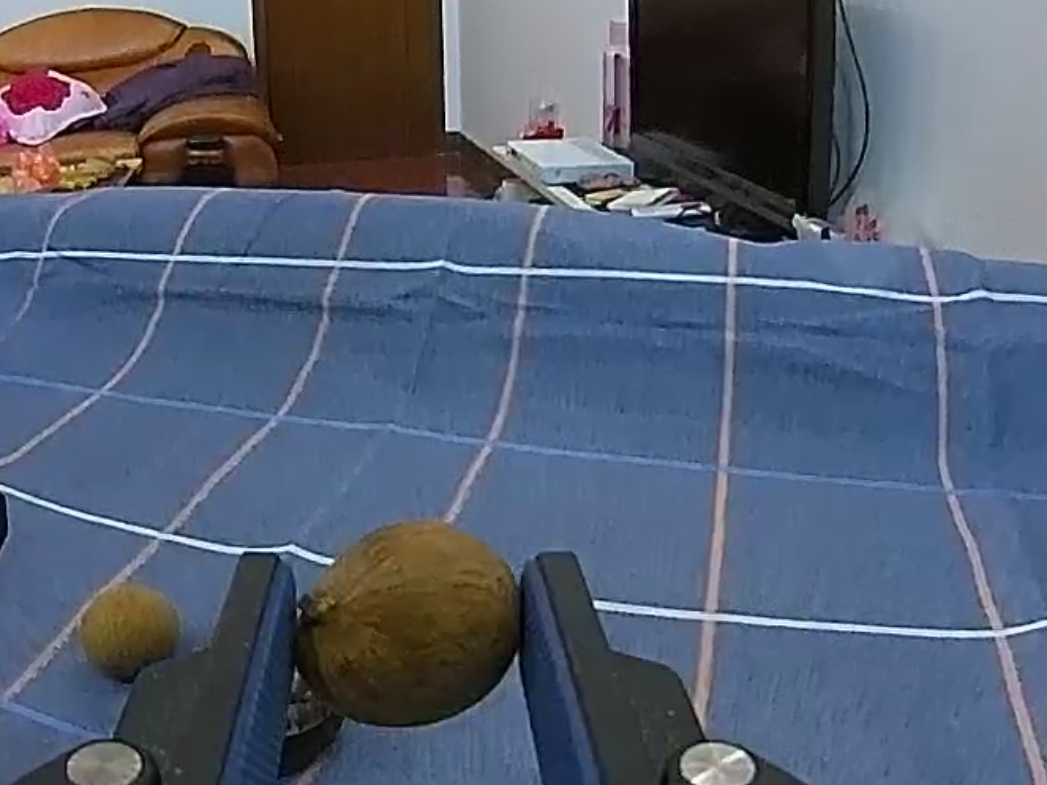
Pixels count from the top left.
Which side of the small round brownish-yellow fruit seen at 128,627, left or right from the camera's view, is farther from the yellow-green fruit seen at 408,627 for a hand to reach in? left
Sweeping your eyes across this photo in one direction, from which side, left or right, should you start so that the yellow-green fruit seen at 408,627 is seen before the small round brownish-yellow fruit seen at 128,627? right
